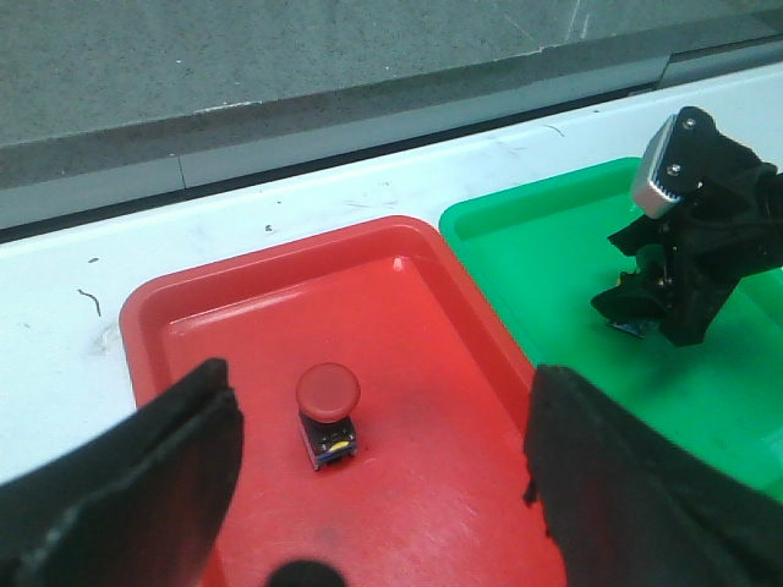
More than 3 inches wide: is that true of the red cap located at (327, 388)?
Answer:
No.
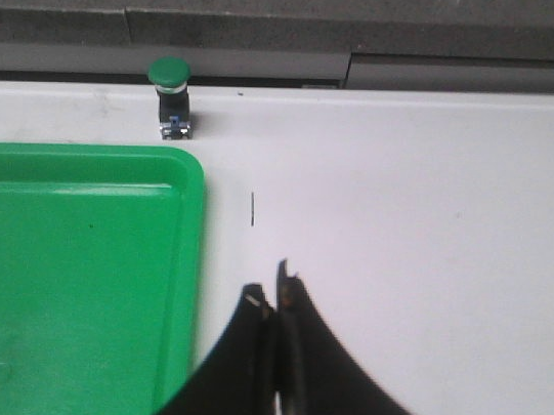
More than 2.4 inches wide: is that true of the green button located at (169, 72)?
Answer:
No.
